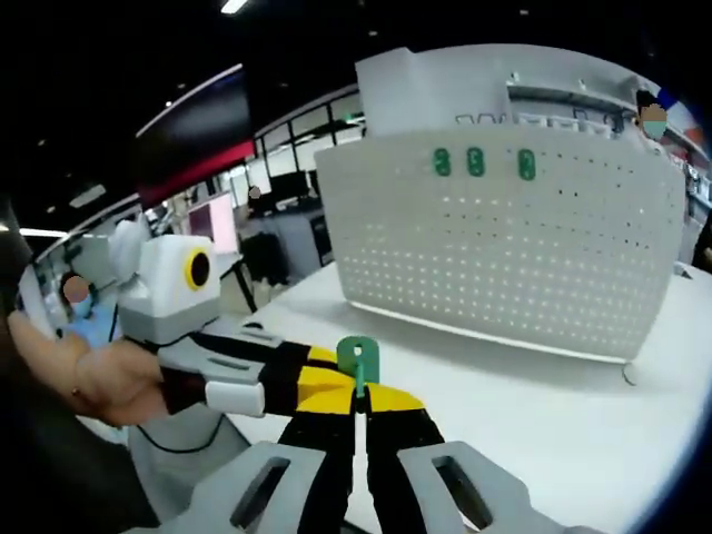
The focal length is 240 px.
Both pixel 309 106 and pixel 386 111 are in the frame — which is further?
pixel 309 106

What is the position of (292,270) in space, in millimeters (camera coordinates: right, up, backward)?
(-812, 58, -2726)

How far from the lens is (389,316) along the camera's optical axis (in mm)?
524

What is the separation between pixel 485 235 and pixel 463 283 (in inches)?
3.83

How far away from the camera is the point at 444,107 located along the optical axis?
2062 millimetres

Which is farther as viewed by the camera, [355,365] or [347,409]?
[355,365]

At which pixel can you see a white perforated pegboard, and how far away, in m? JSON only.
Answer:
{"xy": [501, 234], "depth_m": 0.306}

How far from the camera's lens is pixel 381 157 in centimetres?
36.6

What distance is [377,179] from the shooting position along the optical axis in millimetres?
391

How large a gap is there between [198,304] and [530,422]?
0.410 metres

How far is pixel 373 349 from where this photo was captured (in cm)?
13.2

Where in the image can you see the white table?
(556, 412)

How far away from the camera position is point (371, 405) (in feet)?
0.293

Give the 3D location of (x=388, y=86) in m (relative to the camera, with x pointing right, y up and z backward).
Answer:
(0.333, 2.226, -2.094)

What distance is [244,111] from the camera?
1.651 ft

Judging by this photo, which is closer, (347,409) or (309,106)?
(347,409)

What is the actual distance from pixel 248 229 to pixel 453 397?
316.9 cm

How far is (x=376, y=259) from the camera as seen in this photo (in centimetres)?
47.8

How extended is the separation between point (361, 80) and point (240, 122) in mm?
2628
